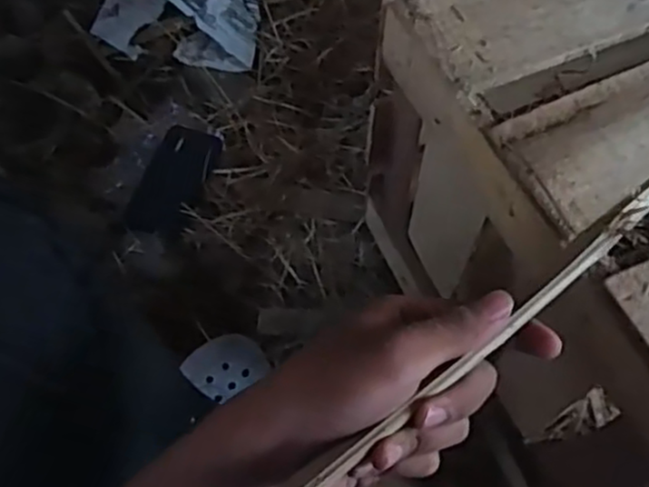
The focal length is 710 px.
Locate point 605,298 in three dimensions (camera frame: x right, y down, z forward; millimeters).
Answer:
(162, 31, 419)

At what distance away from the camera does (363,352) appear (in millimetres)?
319

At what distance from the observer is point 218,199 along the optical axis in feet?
3.036

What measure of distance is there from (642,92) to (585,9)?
7.9 cm

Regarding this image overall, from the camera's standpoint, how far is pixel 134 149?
96.2 centimetres

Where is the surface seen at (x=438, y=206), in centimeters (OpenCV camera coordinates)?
(10.2, -3.4, 64.9)

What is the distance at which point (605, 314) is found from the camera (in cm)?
42.4

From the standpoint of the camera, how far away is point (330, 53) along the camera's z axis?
105.5cm

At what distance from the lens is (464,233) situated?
1.988ft

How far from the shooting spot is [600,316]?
429 millimetres

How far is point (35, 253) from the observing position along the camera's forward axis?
1.283ft

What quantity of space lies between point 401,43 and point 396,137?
0.151m

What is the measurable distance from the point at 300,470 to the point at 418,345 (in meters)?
0.074

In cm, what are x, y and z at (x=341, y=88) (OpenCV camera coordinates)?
(2.3, -22.3, 102.3)

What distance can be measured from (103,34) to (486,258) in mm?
747

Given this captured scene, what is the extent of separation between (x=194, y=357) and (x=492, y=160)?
0.390 m

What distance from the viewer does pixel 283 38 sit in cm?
106.2

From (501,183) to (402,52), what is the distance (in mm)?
137
